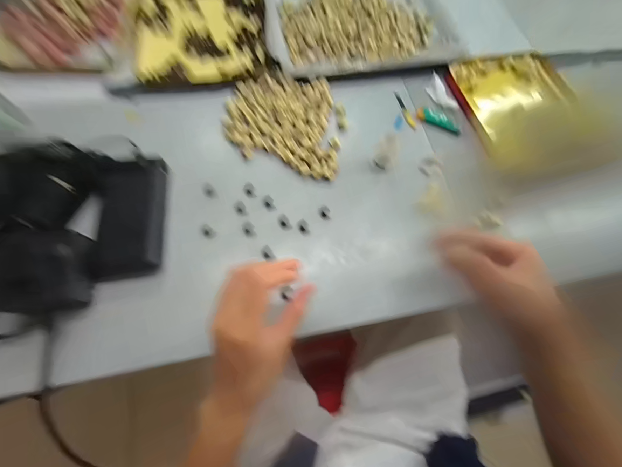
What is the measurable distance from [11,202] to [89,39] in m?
0.330

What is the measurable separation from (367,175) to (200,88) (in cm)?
31.7

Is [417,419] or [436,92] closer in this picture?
[417,419]

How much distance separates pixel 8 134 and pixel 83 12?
0.844 feet

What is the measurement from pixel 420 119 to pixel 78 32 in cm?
58.4

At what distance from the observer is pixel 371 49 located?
1.550 feet

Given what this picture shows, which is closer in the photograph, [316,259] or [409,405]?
[316,259]

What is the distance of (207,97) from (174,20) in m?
0.189

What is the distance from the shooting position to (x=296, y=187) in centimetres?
37.1

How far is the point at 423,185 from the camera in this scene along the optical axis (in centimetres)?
37.8

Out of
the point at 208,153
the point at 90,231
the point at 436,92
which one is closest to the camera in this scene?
the point at 90,231

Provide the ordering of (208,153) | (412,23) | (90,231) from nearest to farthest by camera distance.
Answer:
(90,231) < (208,153) < (412,23)

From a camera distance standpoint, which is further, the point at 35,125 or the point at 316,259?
the point at 35,125

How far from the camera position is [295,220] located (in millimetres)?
352

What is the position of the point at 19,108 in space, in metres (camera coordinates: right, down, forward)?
(-0.416, -0.178, 0.373)

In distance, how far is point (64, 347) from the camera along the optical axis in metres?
0.273

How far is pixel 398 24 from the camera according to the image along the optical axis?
1.655 feet

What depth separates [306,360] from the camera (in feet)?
1.898

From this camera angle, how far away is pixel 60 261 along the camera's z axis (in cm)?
27.6

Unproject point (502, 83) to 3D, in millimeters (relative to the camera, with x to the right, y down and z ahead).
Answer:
(353, -276, 482)

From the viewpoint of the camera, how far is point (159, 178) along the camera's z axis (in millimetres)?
342

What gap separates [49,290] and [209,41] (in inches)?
17.69

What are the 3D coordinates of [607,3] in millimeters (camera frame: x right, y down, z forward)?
(719, -559, 635)
